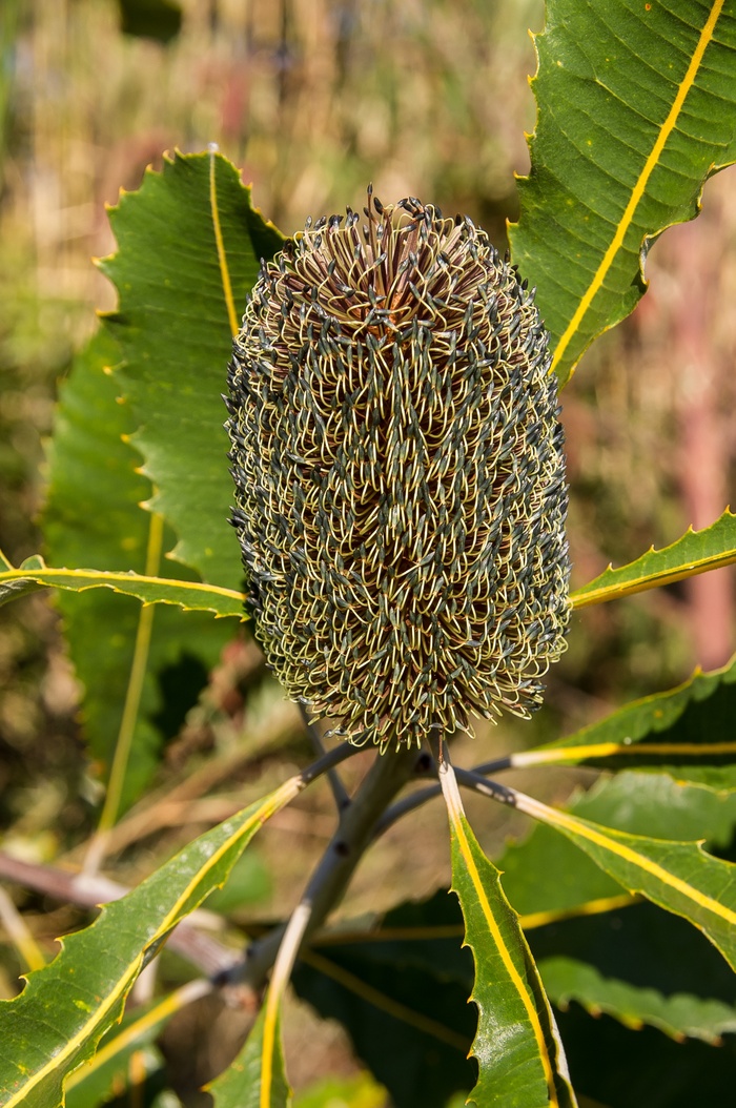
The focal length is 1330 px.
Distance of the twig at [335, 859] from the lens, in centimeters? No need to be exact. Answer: Estimated at 36 cm.
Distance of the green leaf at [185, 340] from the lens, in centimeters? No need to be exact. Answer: Estimated at 36 cm.
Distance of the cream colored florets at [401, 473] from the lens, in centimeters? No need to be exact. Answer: Estimated at 30 cm.
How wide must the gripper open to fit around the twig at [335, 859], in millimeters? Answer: It measures about 9 mm.
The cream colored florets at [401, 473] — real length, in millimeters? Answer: It's about 126 mm long.
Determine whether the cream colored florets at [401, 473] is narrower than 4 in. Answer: yes
